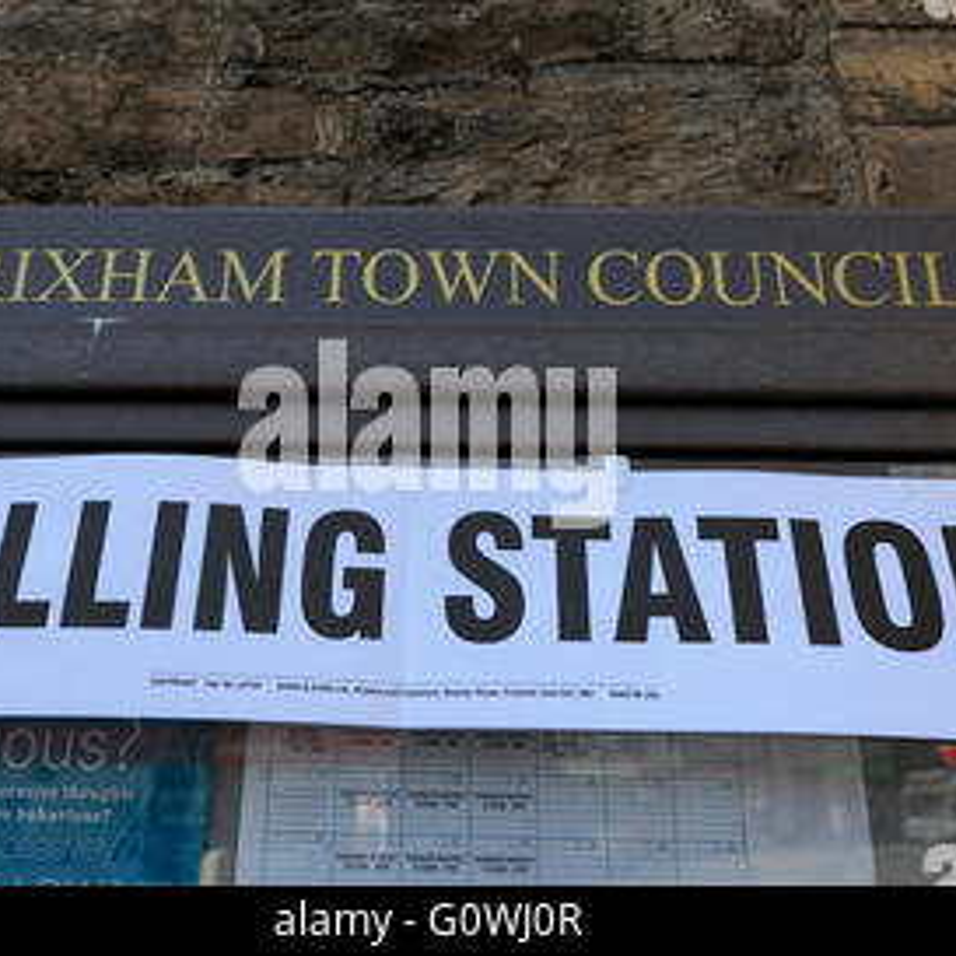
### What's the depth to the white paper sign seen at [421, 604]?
63.9 cm

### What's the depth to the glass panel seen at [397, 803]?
63.5 cm

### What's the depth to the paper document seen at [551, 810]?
63.3 cm

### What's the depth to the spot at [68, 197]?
75.3 cm

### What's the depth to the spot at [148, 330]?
68.6 cm

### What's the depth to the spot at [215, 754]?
64.4 cm

